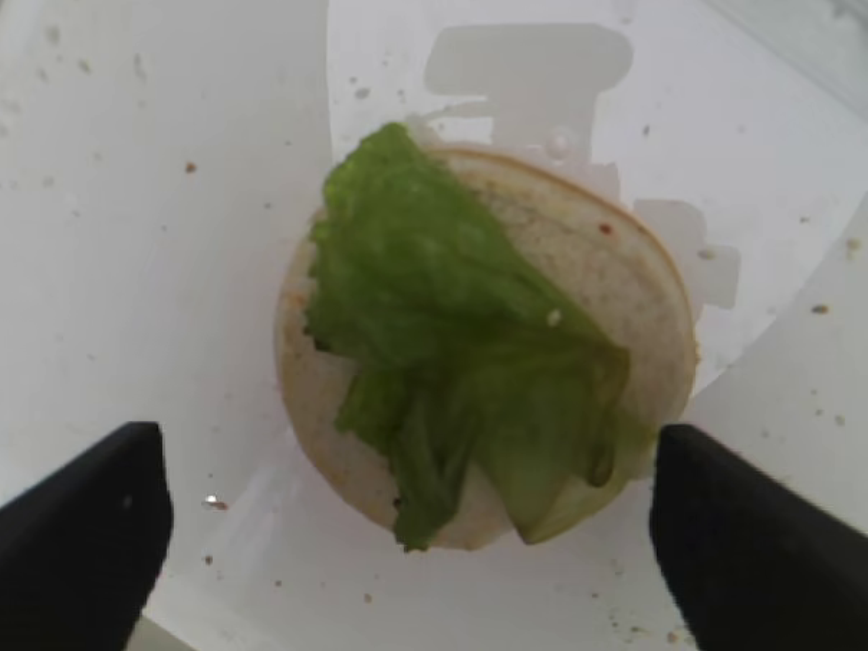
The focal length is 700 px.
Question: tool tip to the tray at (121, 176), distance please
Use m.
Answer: 0.098 m

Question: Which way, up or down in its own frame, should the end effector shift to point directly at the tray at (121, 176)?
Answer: up

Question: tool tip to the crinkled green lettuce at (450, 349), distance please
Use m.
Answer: 0.027 m

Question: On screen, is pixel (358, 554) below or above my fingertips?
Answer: below

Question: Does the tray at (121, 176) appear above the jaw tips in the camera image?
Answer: yes

